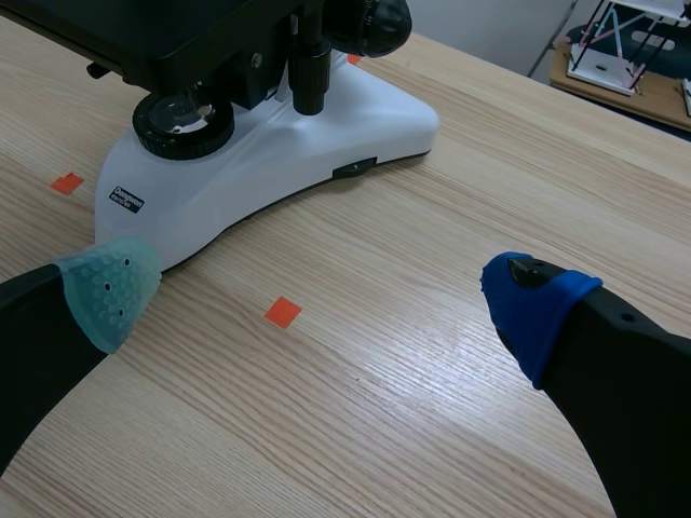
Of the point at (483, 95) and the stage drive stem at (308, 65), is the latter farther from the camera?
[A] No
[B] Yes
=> A
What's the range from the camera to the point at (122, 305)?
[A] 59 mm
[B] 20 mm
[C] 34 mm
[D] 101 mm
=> D
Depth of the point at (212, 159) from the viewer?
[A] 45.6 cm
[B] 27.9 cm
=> B
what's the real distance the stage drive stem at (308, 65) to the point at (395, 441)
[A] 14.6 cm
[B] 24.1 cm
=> B
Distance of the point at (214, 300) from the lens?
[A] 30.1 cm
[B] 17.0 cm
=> A
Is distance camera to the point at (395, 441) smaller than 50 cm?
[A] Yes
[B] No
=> A
